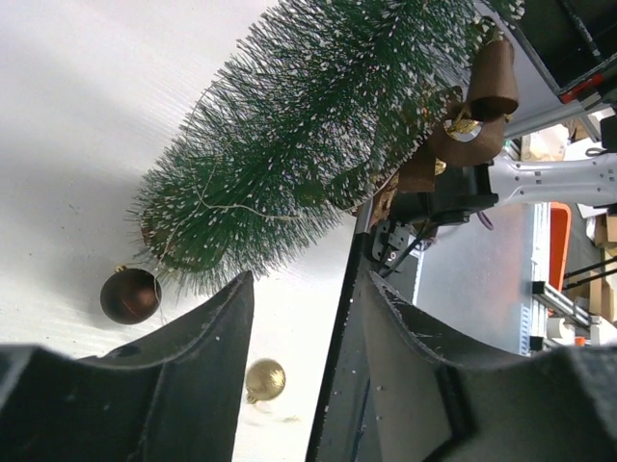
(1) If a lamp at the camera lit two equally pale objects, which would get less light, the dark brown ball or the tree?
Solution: The dark brown ball
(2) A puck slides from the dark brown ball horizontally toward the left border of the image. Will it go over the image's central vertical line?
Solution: No
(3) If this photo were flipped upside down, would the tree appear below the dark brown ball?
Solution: Yes
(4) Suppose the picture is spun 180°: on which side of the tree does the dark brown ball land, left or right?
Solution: Right
